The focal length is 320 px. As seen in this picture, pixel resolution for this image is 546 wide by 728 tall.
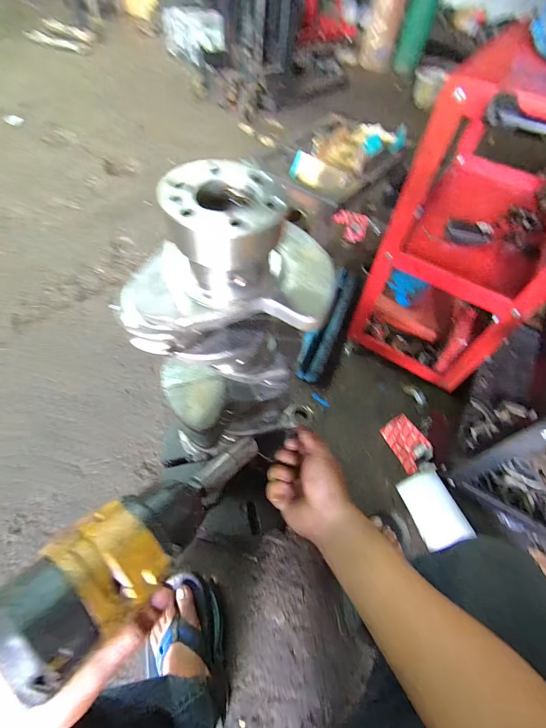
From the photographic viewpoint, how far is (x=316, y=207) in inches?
38.46

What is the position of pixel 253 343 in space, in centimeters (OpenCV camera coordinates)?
(-1.7, -1.9, 29.0)

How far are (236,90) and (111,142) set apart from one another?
34.05 inches

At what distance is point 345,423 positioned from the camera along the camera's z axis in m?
0.915

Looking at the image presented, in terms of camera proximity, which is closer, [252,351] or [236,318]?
[236,318]

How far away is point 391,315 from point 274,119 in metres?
1.738

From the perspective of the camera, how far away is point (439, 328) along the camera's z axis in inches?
40.07

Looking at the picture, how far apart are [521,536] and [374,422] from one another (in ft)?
1.397

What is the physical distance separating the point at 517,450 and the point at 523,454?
0.016 metres

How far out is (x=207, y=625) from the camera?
0.610 metres

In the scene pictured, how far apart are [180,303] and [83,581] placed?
17.5cm

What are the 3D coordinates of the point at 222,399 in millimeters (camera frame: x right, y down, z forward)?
(-56, 40, 358)

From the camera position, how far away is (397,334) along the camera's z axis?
100.7 centimetres

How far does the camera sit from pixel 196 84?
2.045 m

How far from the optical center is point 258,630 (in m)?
0.652

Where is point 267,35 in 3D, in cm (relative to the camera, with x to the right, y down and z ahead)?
(-3.0, -194.6, 189.0)

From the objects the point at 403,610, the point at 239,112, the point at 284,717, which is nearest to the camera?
the point at 403,610

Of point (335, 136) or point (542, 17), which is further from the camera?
point (335, 136)

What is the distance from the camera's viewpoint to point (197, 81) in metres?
2.054

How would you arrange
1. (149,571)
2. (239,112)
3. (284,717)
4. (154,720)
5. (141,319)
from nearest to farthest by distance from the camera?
1. (149,571)
2. (141,319)
3. (154,720)
4. (284,717)
5. (239,112)

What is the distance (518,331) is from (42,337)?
144.7 cm

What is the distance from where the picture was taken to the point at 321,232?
1018 millimetres
